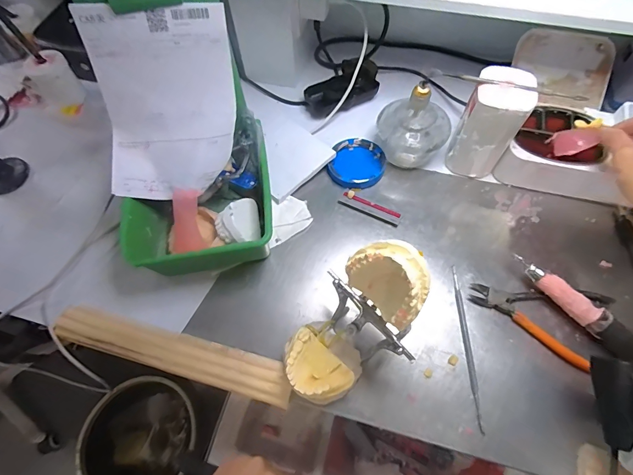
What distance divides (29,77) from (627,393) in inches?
32.30

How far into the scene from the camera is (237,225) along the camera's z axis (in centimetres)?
39.4

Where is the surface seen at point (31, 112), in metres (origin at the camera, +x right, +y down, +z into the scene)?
(-0.443, -0.194, 0.542)

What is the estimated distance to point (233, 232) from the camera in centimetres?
39.2

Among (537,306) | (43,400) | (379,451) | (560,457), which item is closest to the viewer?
(560,457)

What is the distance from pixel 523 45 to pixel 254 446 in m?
0.67

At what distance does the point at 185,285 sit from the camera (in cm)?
41.5

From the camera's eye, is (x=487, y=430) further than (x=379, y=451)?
No

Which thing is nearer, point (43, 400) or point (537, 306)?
point (537, 306)

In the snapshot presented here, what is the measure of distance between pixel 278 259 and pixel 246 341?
0.10m

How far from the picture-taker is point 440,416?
0.34 meters

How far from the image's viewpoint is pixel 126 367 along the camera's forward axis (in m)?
1.12

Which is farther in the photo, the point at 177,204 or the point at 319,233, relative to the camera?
the point at 319,233

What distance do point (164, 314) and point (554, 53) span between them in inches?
24.17

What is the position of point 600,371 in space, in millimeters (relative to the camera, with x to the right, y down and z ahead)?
(246, 116, 302)

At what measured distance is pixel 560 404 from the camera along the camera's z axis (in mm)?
346

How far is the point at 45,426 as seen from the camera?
981 mm

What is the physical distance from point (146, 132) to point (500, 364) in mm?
472

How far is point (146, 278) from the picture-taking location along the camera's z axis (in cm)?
41.5

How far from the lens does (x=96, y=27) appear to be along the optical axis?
35.3 centimetres

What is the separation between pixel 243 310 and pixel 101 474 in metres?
0.77

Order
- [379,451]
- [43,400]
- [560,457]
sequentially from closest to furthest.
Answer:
[560,457] < [379,451] < [43,400]

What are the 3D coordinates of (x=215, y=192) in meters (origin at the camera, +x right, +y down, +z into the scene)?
(-0.133, -0.059, 0.457)
